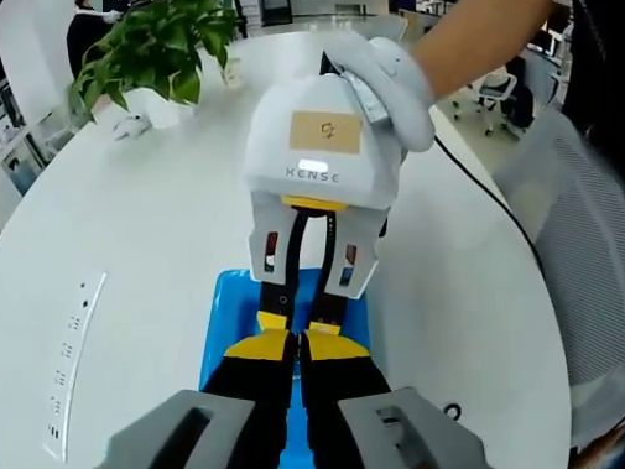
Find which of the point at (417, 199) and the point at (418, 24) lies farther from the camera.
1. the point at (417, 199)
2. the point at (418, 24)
2.
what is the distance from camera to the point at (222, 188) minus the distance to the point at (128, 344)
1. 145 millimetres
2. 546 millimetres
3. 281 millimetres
1.
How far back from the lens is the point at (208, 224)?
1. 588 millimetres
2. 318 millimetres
2.
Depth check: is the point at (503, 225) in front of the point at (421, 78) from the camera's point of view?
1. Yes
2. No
2.
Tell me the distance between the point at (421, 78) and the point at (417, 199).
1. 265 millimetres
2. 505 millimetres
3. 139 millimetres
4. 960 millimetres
1.
